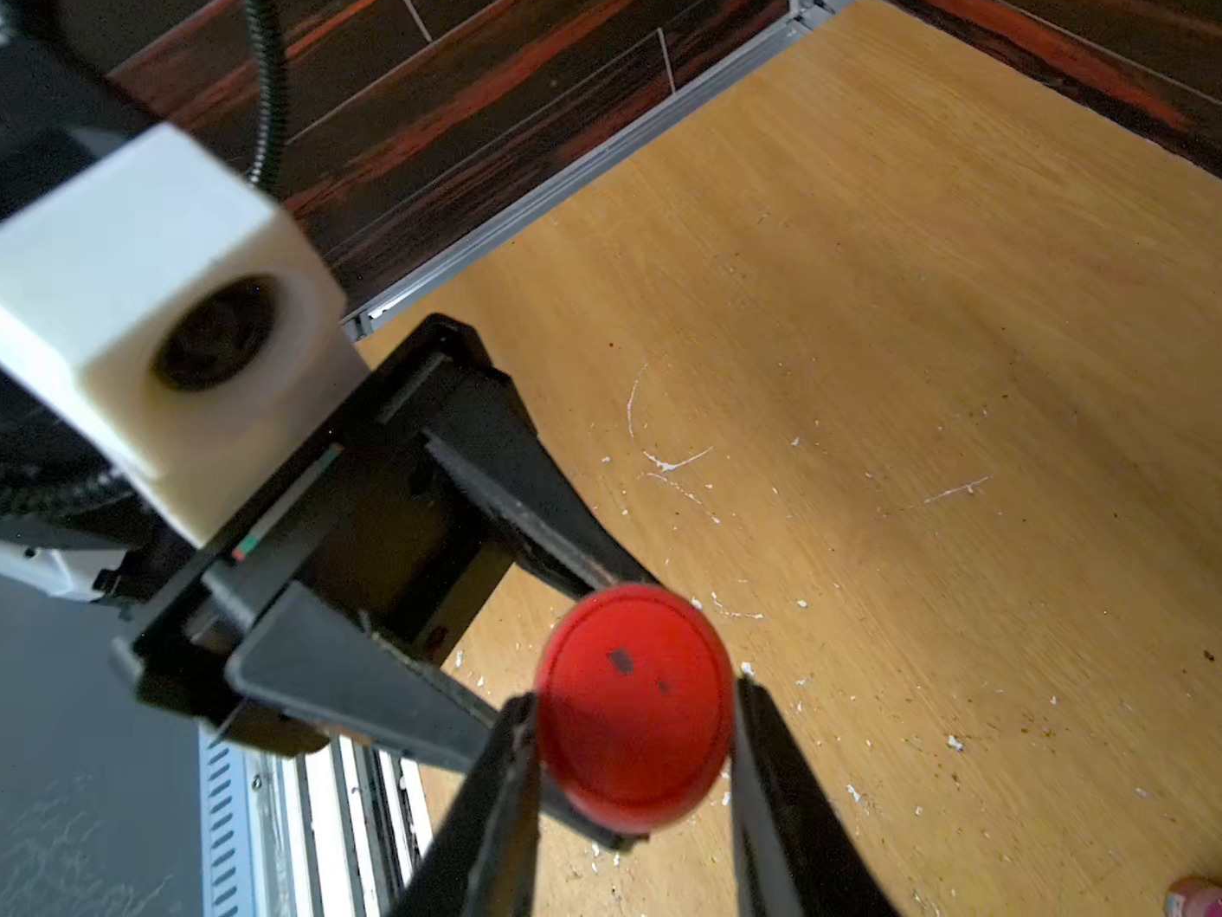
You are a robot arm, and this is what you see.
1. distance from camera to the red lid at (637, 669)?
90 mm
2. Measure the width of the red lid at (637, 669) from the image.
30 mm
